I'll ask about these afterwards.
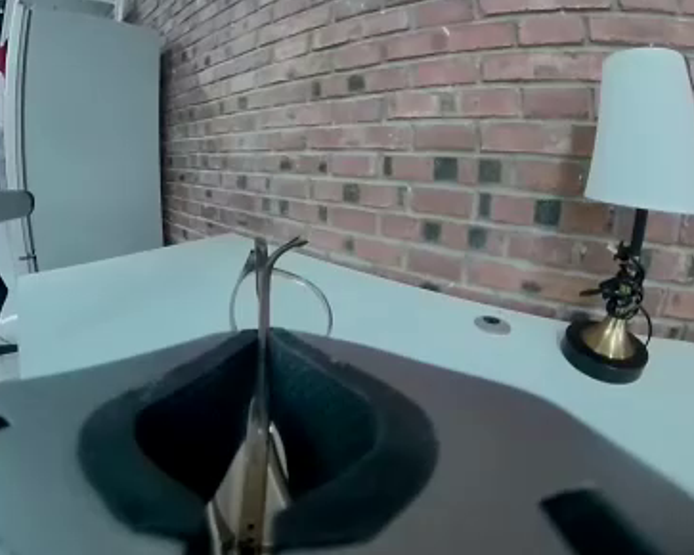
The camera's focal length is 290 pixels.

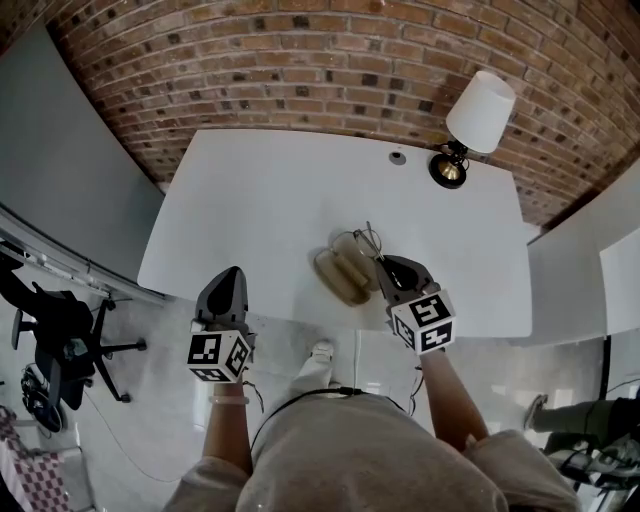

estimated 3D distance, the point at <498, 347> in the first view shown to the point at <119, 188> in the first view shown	109.9 centimetres.
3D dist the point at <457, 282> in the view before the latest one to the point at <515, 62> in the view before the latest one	39.0 centimetres.
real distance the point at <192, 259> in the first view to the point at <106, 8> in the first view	153.5 centimetres.
